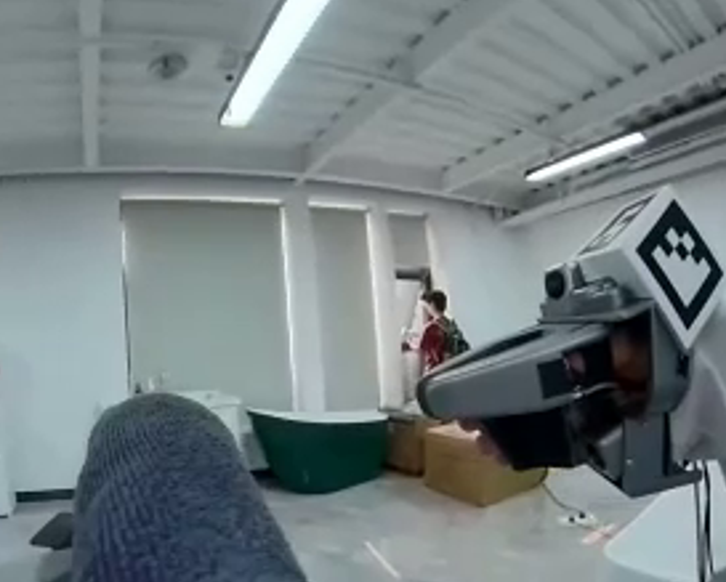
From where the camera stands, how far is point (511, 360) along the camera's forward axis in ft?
0.73

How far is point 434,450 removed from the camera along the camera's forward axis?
3.10m

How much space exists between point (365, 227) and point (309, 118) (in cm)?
152.0

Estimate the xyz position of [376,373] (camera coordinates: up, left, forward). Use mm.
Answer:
(-821, -155, 4221)

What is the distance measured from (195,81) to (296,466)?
2.84 meters

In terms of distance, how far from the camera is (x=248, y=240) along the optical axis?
141.78 inches

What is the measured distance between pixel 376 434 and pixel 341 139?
2.38m

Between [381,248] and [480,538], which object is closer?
[480,538]

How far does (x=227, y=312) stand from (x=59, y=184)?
1.82 meters

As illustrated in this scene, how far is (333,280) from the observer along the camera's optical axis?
4.08 meters

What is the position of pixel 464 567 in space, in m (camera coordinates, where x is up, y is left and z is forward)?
(-1.334, -0.621, 1.908)

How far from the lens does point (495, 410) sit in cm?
22.6

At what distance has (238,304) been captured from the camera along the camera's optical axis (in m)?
3.43

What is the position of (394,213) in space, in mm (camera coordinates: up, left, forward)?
(842, -365, 4734)

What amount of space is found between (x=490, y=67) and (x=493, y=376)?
125.74 inches

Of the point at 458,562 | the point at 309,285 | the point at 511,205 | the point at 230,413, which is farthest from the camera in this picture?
the point at 511,205

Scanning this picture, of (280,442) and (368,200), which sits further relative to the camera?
(368,200)

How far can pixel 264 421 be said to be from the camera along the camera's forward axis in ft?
9.97

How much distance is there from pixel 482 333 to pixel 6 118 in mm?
5189

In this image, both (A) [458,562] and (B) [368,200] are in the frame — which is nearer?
(A) [458,562]

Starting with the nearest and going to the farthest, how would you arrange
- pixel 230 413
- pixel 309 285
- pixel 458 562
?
pixel 458 562, pixel 230 413, pixel 309 285

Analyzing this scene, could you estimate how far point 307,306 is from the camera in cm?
378.2

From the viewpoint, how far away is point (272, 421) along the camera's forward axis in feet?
9.85
